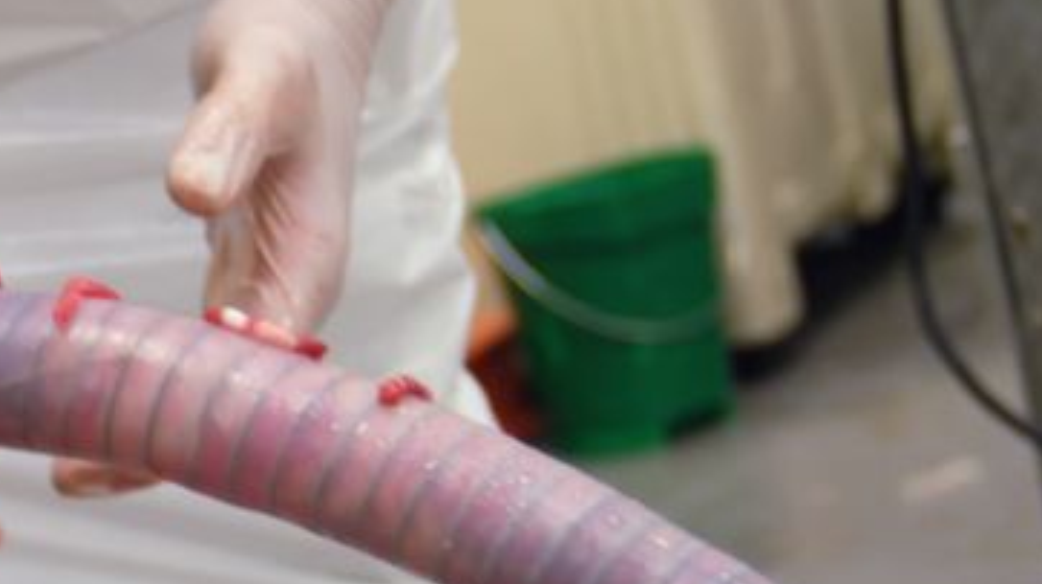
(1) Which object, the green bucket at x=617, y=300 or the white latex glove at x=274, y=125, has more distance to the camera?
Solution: The green bucket is farther.
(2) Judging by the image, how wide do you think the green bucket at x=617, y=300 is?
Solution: Something like 0.26 m.
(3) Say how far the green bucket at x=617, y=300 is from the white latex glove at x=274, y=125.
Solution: Around 2.77 m.
